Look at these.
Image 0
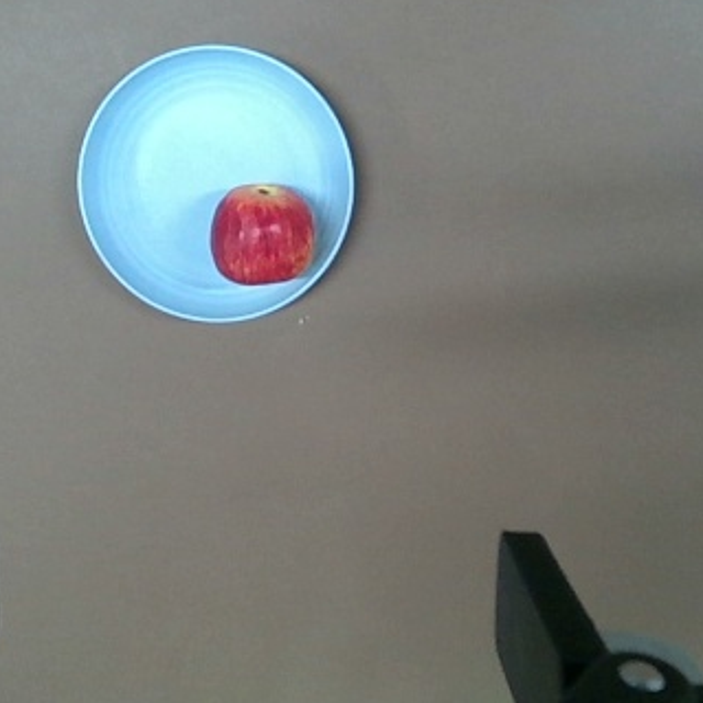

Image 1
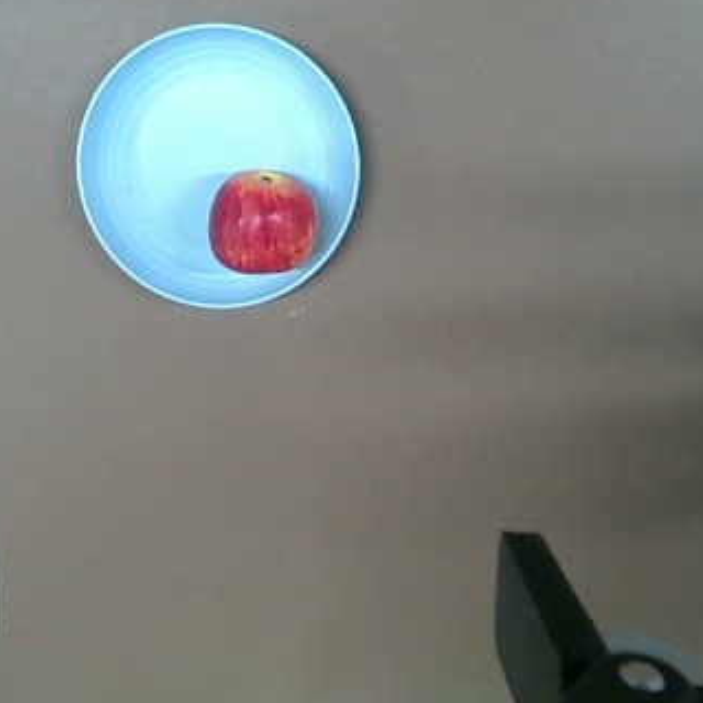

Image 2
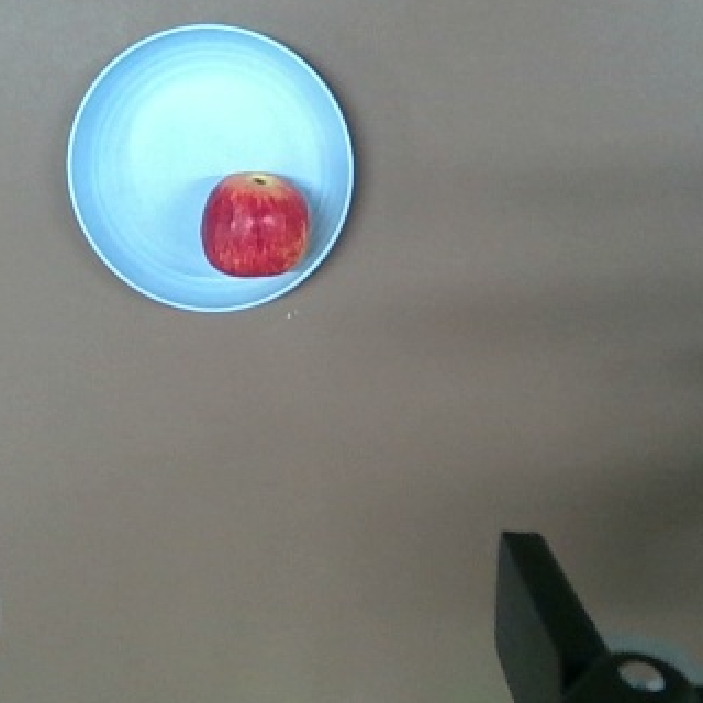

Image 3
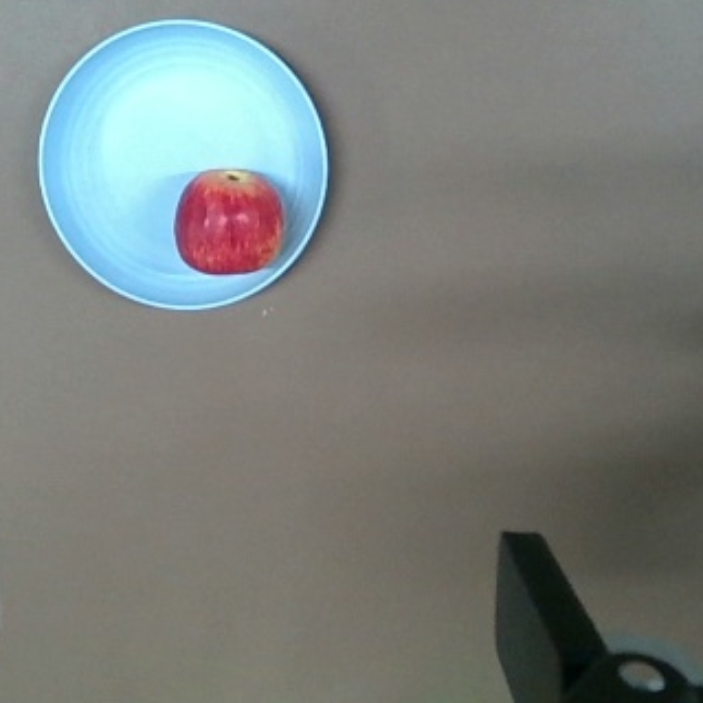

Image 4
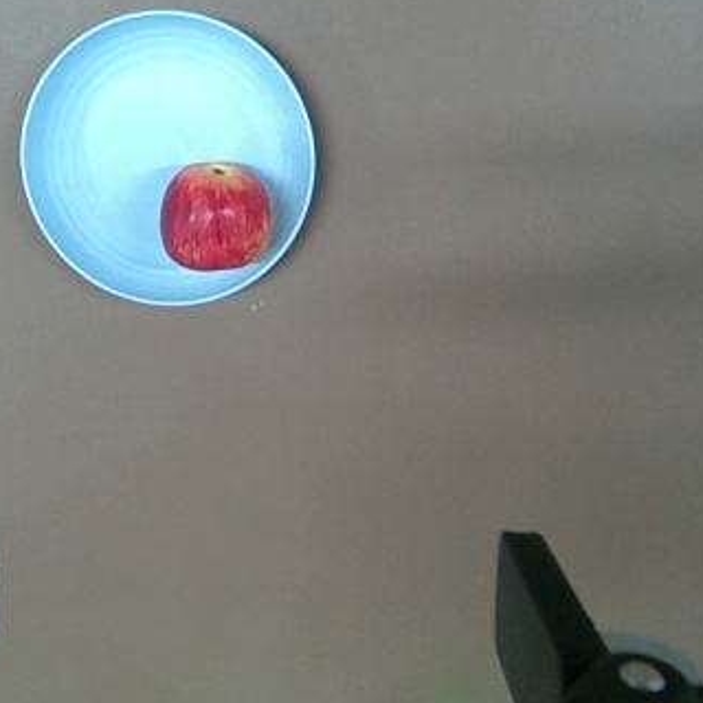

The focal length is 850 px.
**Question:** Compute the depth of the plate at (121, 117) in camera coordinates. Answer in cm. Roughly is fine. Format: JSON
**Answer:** {"value_cm": 58}

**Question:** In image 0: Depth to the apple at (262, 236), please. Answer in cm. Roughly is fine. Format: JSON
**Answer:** {"value_cm": 57}

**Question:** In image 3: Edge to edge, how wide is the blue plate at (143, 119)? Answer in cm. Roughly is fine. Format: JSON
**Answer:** {"value_cm": 20}

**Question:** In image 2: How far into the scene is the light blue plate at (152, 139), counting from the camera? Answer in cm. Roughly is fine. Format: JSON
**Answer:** {"value_cm": 61}

